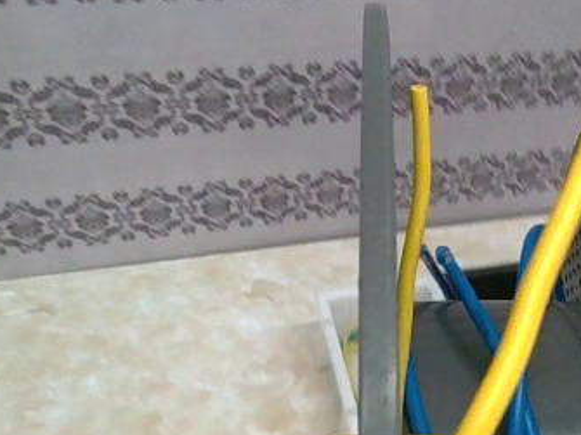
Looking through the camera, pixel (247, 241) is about 76.2 cm away.
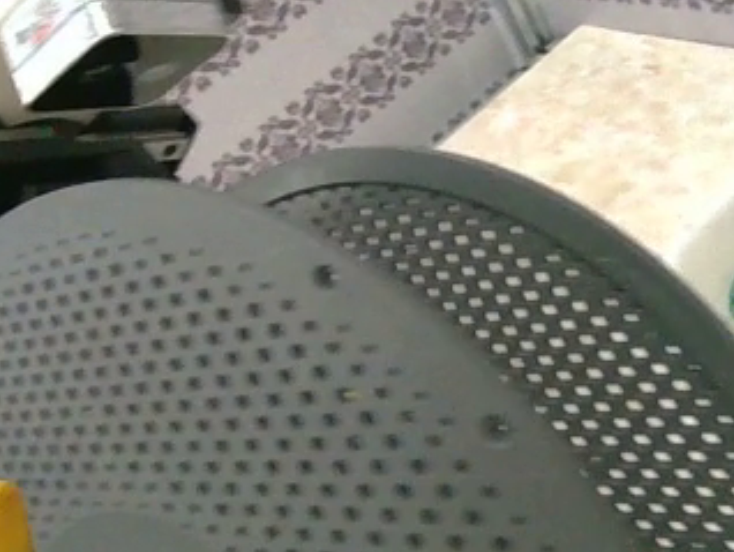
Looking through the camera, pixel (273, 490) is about 13.3 cm away.
